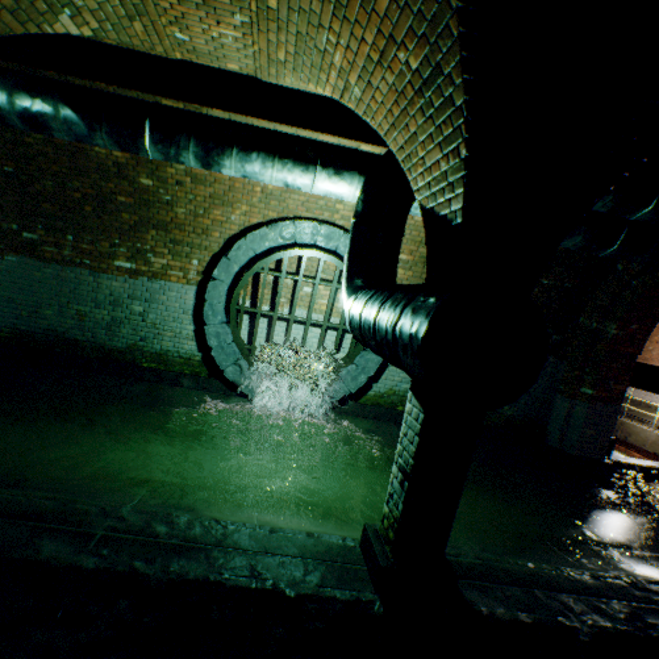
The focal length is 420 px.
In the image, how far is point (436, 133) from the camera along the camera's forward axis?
301cm

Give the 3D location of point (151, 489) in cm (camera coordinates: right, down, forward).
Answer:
(-202, 182, 451)

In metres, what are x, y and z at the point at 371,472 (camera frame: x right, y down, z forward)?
(0.67, 2.34, 6.75)

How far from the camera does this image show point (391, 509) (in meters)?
3.47

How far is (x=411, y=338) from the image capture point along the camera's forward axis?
90.0 inches

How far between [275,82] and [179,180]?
2.87m

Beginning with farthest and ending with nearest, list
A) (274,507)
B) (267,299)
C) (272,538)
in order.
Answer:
1. (267,299)
2. (274,507)
3. (272,538)

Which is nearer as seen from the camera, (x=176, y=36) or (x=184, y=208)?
(x=176, y=36)

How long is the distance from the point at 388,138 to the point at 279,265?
4.22 metres

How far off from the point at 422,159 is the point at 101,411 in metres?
6.02

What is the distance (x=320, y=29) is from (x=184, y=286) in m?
5.11

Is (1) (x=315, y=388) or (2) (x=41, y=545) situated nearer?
(2) (x=41, y=545)

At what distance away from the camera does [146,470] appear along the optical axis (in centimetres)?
521

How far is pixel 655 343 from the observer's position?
18680 millimetres

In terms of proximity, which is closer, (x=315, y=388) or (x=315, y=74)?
(x=315, y=74)

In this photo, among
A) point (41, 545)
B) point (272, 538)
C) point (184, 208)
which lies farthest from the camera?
point (184, 208)

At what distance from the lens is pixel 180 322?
767 centimetres

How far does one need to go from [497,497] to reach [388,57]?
20.9ft

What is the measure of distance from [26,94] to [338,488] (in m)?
6.14

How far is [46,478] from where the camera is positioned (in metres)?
4.26

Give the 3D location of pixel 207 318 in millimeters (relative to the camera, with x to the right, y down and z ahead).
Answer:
(-2216, -174, 7448)

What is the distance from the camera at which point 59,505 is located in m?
3.33

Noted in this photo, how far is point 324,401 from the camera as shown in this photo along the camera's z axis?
7.90m
